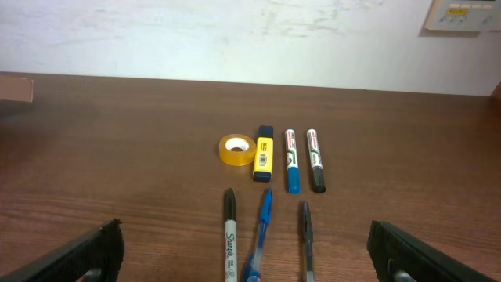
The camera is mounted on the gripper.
(1) The thin dark pen located at (305, 236) stays put; if you carried the black pen located at (228, 236) there, would you move it right or left across the image?
[a] left
[b] right
Solution: b
(2) Robot gripper question: is the blue pen located at (260, 230) more than 10 cm from the fingertips in a straight line?
[a] No
[b] Yes
Solution: b
(3) Moving forward 20 cm, would the gripper's fingertips go farther than the thin dark pen located at (305, 236)?
[a] Yes
[b] No
Solution: a
